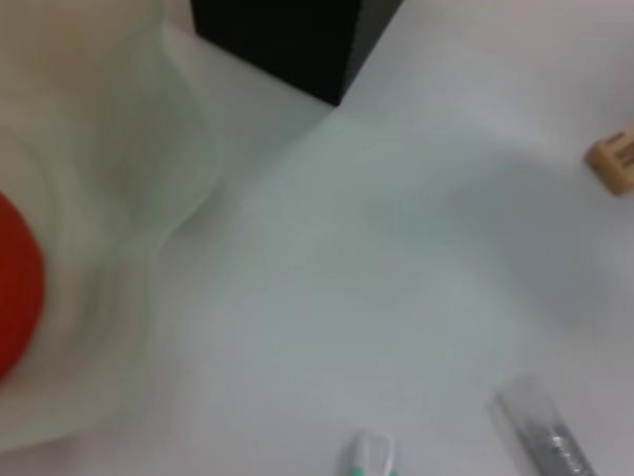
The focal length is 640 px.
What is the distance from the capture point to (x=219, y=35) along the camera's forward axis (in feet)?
0.88

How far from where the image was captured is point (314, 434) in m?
0.23

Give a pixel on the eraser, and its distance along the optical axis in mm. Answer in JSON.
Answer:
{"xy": [621, 161], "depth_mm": 263}

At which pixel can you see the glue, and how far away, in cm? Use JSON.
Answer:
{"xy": [548, 439], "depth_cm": 22.9}

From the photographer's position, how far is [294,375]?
23.2 centimetres

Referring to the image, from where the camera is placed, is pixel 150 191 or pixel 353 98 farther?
pixel 353 98

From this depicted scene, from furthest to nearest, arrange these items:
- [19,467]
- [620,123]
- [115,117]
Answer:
1. [620,123]
2. [115,117]
3. [19,467]

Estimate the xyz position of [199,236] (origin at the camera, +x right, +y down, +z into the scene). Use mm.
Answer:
(-46, -1, 248)

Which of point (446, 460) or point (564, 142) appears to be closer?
point (446, 460)

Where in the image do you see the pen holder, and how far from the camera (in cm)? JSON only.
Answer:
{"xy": [289, 34], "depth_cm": 24.5}

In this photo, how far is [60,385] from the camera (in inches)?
8.33

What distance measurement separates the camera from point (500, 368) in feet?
0.78

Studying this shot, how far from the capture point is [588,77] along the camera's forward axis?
28.6 centimetres

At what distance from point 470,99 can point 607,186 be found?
66mm

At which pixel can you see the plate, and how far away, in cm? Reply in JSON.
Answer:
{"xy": [176, 165], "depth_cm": 23.0}

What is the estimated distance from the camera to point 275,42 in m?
0.25

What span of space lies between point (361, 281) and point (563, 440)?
9.0cm

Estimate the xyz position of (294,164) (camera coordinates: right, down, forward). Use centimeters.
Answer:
(-0.9, -3.0, 26.1)

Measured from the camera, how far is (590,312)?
249mm

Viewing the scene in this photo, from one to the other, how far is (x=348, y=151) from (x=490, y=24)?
0.303ft

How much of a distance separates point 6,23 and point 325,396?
186 millimetres
